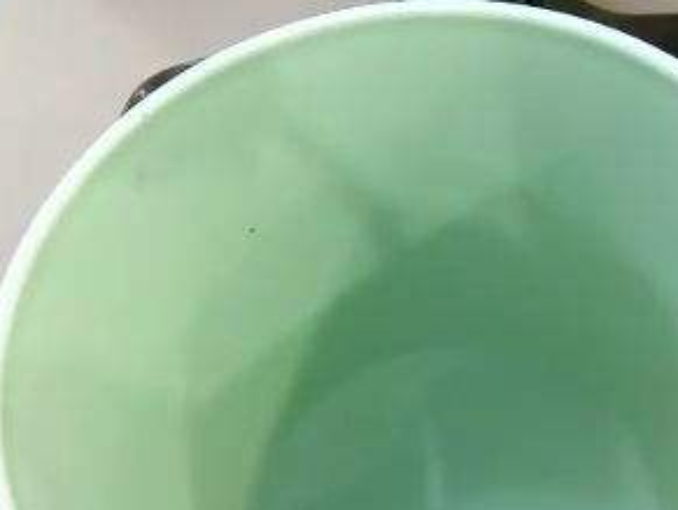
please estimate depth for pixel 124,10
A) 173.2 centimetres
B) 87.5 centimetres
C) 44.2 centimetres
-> C
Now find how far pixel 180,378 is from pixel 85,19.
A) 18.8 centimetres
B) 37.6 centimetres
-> B
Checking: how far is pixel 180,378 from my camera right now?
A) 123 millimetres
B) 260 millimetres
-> A
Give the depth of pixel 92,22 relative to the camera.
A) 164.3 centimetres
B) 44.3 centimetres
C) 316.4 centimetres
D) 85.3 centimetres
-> B
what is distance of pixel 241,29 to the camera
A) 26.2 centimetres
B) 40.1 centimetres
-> B
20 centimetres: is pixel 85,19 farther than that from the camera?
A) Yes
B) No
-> A
